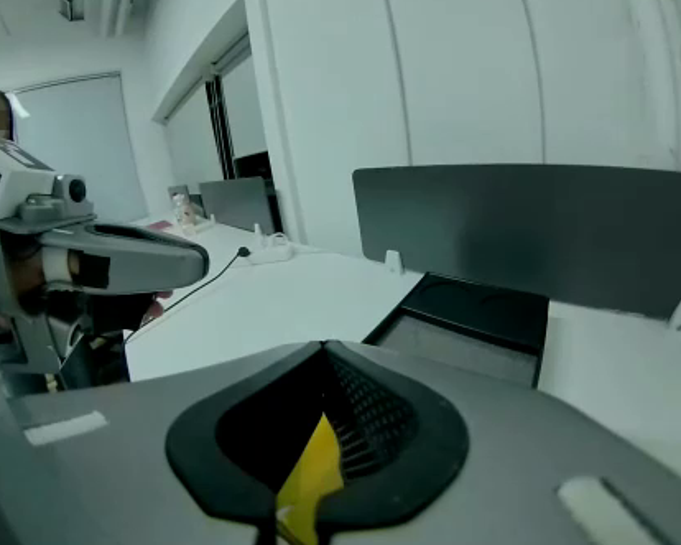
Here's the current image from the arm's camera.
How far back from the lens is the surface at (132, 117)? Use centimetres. About 174.1 centimetres from the camera.
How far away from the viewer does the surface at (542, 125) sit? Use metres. Roughly 0.356 metres.
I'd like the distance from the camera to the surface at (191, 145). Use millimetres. Its depth is about 1676 millimetres.
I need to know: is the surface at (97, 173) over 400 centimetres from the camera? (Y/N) N
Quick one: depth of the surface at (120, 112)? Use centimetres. Roughly 165.1 centimetres.
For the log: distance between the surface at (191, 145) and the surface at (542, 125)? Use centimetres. About 224.3 centimetres, straight-line.
